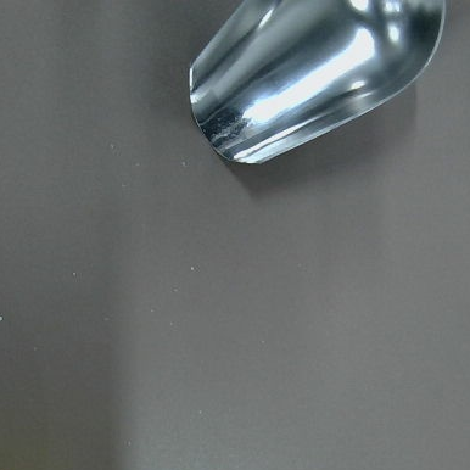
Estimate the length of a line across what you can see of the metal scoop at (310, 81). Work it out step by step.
Real size ~ 12.4 cm
Edge pixels: (190, 81), (413, 81)
Size in pixels = 413 - 190 = 223 px
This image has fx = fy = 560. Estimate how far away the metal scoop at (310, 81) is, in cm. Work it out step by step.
Depth = focal length * real size / size in pixels = 560 * 12.4 / 223 = 31.1 cm
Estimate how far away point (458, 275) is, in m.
0.348
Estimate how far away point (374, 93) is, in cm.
31.4
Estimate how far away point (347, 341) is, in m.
0.346
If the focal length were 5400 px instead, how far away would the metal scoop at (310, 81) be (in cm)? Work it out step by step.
Depth = focal length * real size / size in pixels = 5400 * 12.4 / 223 = 300.3 cm
